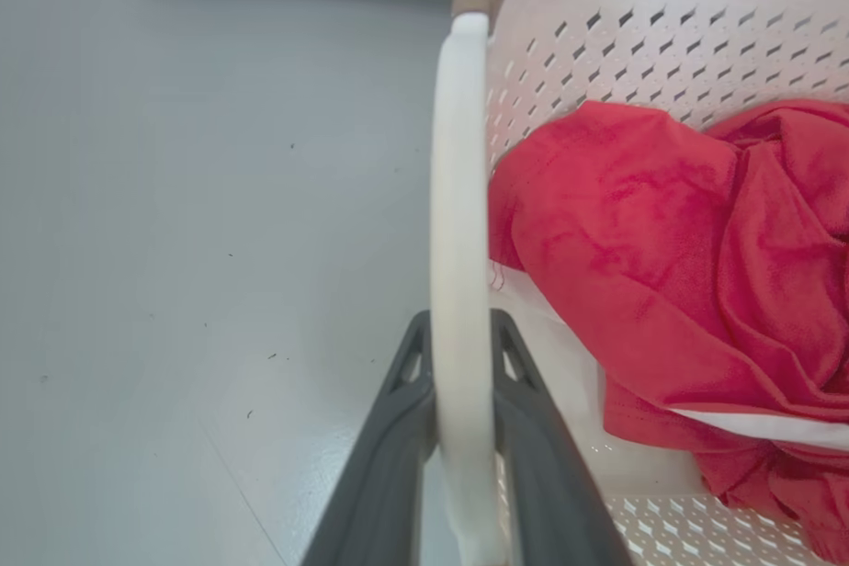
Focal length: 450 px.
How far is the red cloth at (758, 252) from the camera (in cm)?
20.8
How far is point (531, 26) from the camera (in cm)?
15.2
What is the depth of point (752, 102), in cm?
21.1
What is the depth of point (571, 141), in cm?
21.6
